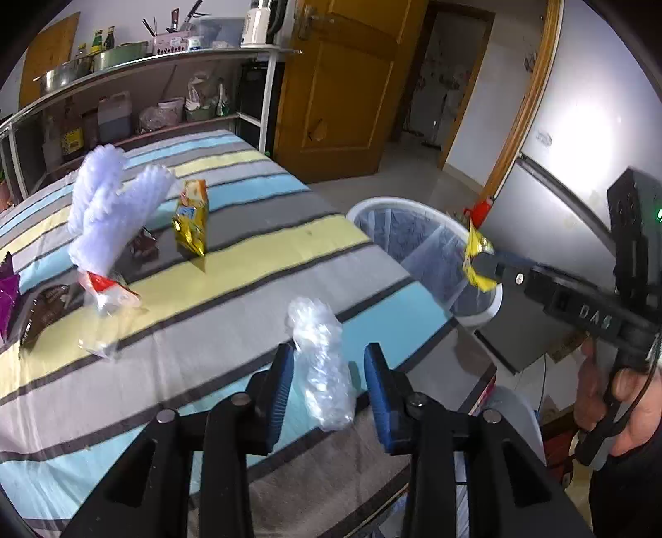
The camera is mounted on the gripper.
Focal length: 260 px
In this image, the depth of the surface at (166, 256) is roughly 0.171 metres.
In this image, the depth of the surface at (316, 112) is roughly 1.025 metres.
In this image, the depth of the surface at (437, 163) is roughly 2.373 metres.
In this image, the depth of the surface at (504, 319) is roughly 0.723 metres.
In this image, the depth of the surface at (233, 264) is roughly 0.179 metres.
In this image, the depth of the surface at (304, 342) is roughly 0.117 metres.
